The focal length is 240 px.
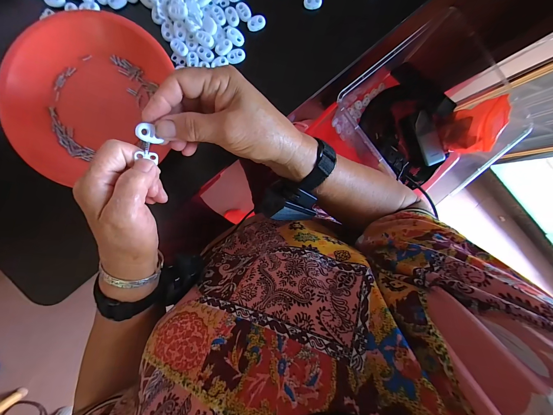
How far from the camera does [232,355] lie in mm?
194

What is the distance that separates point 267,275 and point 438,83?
658 millimetres

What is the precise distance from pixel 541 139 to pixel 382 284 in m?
0.856

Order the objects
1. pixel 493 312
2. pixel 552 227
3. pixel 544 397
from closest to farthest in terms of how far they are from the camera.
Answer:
pixel 544 397
pixel 493 312
pixel 552 227

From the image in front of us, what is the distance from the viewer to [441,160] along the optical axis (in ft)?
1.858

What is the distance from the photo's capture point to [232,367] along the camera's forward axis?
7.37 inches

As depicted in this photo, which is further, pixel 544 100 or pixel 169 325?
pixel 544 100

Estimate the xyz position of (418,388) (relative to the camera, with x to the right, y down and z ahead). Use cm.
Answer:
(7.9, 10.2, 13.7)

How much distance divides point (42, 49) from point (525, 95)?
853 mm

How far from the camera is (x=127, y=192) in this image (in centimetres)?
19.0

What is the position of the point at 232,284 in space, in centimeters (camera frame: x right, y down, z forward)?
(-4.4, 7.8, 24.7)

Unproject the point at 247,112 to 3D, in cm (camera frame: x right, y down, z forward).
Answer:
(-2.3, -7.7, 19.9)

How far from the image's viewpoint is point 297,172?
246 millimetres

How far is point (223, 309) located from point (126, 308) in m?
0.093

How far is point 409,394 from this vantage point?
0.458ft

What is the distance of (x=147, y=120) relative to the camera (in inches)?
7.82

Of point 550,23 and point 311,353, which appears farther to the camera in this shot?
point 550,23

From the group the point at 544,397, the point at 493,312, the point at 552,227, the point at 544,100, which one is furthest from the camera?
the point at 552,227

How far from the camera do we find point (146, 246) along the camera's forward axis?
20.9cm

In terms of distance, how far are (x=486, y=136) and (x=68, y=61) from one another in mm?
723

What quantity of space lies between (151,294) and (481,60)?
722 mm

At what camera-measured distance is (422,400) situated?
0.133 metres

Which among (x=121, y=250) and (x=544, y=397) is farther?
(x=121, y=250)
